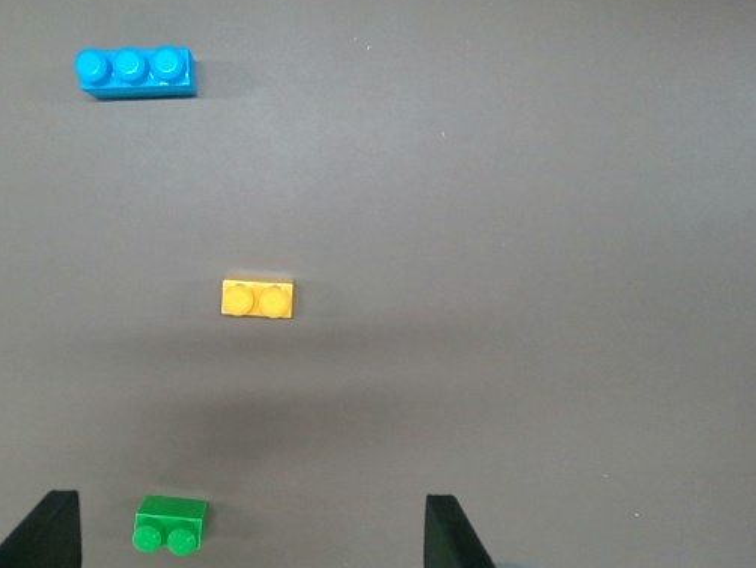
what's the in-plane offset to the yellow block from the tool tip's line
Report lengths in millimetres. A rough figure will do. left: 31 mm, up: 20 mm
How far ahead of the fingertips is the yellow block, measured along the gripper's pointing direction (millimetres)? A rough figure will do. around 356 mm
